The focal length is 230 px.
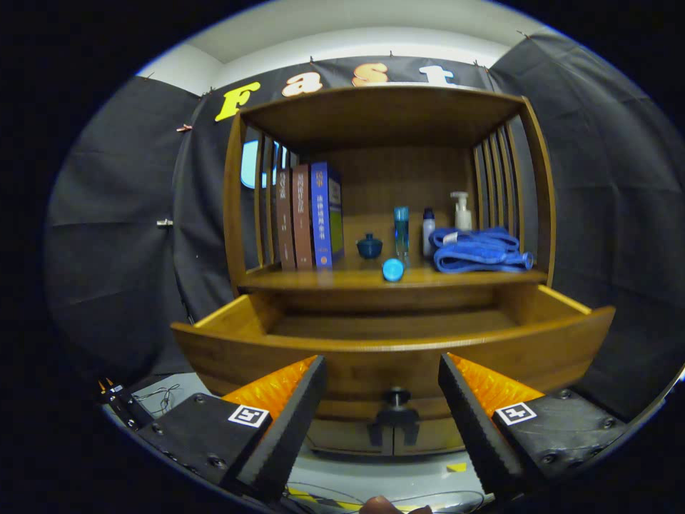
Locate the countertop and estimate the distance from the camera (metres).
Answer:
(349, 280), 0.375 metres

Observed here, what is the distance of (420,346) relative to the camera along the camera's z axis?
0.163m

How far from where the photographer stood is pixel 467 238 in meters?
0.367

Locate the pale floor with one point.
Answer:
(378, 485)

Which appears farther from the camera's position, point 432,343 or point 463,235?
point 463,235

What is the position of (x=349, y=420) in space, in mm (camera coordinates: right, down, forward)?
(-2, 189, 183)

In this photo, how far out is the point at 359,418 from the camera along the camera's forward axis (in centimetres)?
18.2

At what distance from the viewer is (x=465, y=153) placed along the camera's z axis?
57.0cm

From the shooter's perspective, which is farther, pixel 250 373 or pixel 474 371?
pixel 250 373

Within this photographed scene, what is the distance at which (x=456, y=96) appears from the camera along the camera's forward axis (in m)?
0.282

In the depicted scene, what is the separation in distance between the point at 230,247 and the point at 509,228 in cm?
54.2

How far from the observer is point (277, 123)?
41.4cm

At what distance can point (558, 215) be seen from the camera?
0.607 metres

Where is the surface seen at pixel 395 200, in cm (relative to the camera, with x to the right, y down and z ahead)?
(14.6, -18.7, 63.5)

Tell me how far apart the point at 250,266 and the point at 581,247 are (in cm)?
142.0

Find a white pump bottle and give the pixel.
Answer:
(462, 210)

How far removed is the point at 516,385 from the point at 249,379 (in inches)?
9.32

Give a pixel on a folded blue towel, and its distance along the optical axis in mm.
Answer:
(481, 250), 335 mm

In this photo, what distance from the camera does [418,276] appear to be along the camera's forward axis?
362 millimetres

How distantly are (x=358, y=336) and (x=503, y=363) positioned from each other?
0.274 metres

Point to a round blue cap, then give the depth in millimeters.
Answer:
(393, 269), 341 millimeters

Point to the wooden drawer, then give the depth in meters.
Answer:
(392,343), 0.175 meters

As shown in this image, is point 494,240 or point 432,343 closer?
point 432,343
